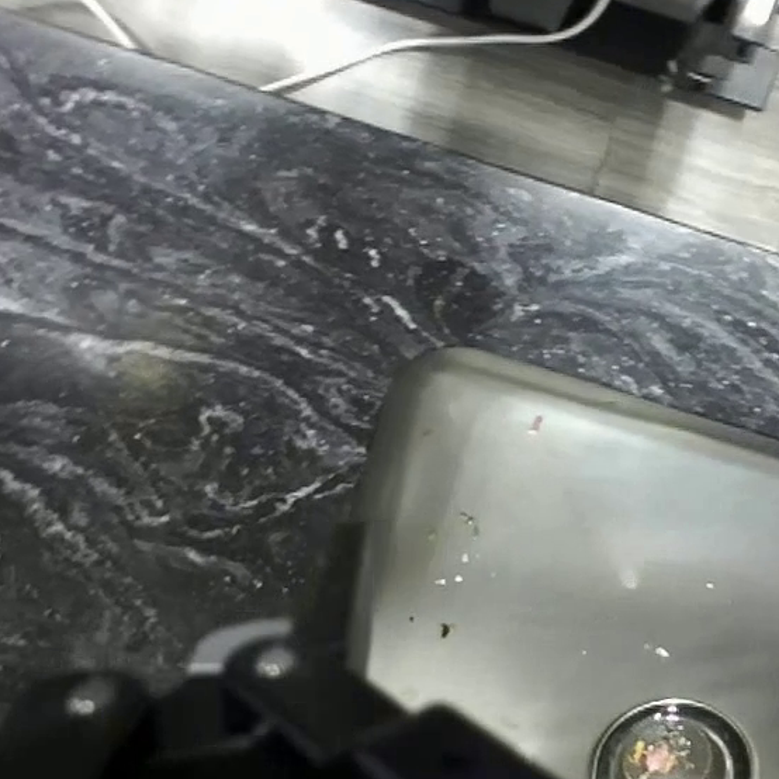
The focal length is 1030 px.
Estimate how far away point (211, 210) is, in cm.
47.9
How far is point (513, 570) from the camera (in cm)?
68.5
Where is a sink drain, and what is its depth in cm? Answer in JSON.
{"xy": [670, 747], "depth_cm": 71.4}
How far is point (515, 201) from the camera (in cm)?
48.0
